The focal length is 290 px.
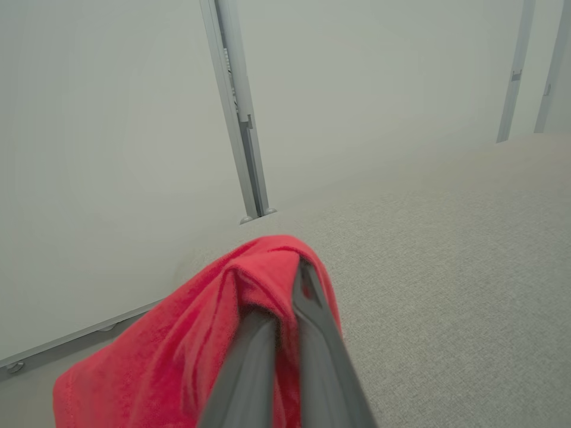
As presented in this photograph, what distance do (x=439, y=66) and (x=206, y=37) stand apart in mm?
682

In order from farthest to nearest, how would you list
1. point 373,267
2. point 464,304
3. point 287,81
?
point 287,81 > point 373,267 > point 464,304

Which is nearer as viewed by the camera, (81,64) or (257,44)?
(81,64)

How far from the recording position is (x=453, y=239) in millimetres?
357

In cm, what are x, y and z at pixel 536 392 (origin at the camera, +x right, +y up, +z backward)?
(18.2, -12.9, -19.4)

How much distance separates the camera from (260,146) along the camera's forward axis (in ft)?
2.539

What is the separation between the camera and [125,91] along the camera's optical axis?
0.606 meters

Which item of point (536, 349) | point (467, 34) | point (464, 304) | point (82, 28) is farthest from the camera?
point (467, 34)

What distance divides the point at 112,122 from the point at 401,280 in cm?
63.0

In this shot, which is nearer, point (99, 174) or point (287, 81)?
point (99, 174)

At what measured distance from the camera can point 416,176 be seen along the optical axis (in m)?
0.555

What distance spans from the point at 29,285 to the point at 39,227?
148 millimetres

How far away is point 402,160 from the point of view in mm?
986

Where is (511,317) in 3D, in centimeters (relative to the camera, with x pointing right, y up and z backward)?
(20.0, -9.1, -24.6)

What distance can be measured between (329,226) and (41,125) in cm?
58.4

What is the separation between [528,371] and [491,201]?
0.943 feet

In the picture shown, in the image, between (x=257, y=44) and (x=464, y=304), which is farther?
(x=257, y=44)

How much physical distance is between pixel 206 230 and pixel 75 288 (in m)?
0.346

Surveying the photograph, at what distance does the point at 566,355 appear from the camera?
0.210 m

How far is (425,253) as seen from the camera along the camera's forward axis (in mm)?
343

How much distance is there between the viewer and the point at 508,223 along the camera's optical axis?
1.211 feet

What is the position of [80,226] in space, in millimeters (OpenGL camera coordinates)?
(-466, -29, -652)

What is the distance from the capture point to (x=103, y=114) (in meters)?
0.603
